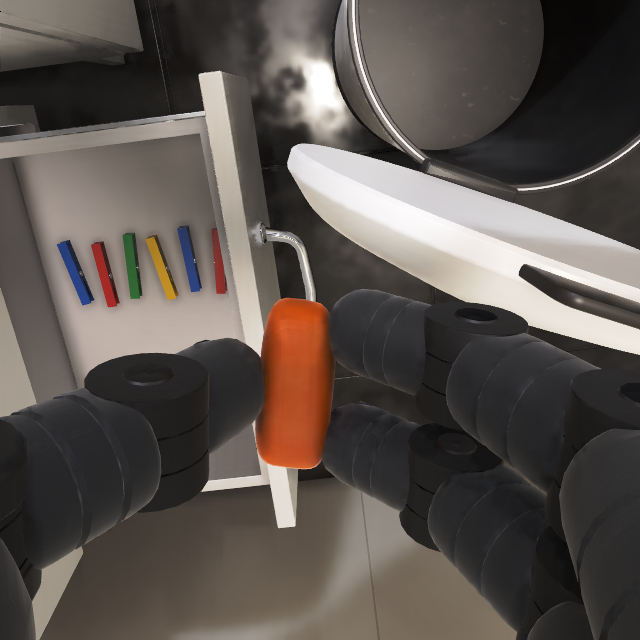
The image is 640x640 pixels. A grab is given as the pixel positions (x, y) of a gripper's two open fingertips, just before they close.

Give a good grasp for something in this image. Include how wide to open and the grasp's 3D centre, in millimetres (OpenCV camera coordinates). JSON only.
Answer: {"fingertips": [[149, 270], [178, 263]], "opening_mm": 34, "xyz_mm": [-174, -59, 680]}

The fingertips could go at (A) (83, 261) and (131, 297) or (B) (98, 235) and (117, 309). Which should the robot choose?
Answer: B

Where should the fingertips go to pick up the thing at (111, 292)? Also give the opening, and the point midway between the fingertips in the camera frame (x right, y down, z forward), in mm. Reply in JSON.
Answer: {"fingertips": [[92, 275], [121, 271]], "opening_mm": 33, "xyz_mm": [-238, -52, 682]}

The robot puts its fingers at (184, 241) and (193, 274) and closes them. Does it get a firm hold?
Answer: No

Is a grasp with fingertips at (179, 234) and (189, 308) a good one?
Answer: No

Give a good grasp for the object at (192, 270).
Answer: [[176, 260], [205, 255]]

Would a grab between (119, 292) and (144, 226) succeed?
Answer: No

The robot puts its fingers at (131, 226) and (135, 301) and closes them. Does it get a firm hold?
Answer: Yes

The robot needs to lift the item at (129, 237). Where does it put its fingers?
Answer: [[119, 265], [148, 264]]

